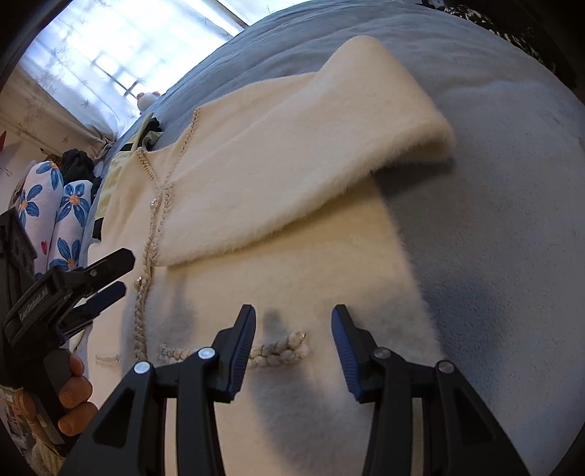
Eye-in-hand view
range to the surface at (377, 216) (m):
0.129
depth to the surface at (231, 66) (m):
0.422
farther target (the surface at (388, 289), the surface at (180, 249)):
surface at (180, 249)
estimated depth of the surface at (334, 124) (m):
0.132
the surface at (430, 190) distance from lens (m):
0.124
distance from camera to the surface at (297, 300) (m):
0.129
